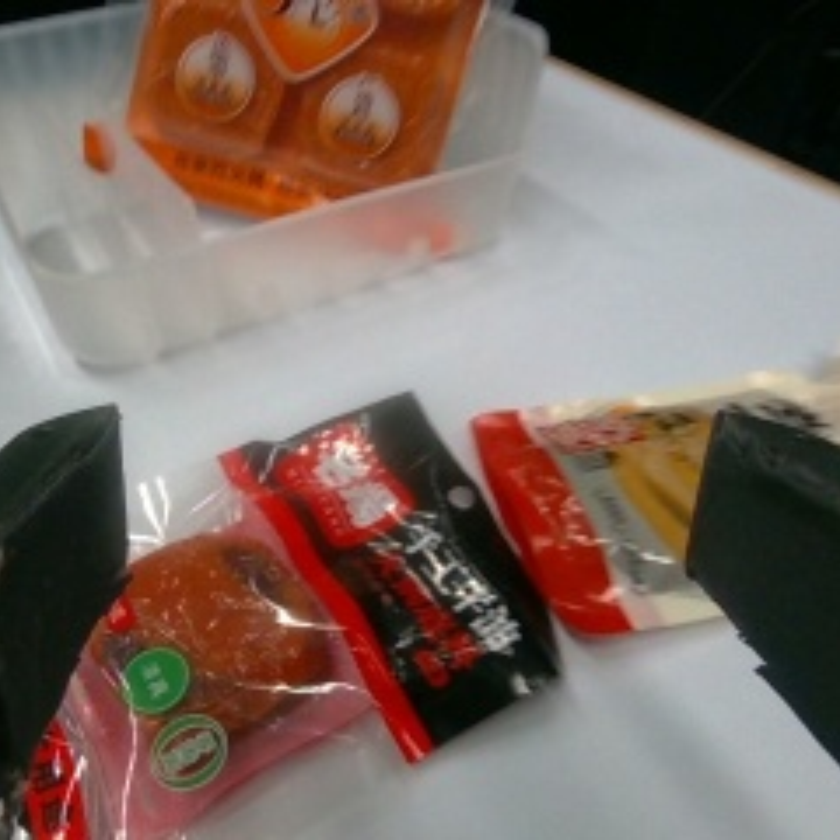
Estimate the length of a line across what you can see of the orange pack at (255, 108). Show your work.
Actual size ≈ 15.0 cm
Opposite edges: (131, 108), (453, 108)
Size in pixels = 453 - 131 = 322 px
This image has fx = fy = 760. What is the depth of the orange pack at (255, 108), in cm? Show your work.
Depth = focal length × actual size / size in pixels = 760 × 15.0 / 322 = 35.4 cm
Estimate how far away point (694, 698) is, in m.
0.209
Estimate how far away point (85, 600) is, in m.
0.080
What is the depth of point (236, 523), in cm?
23.1
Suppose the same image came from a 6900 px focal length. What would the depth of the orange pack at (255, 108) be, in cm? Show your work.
Depth = focal length × actual size / size in pixels = 6900 × 15.0 / 322 = 321.4 cm
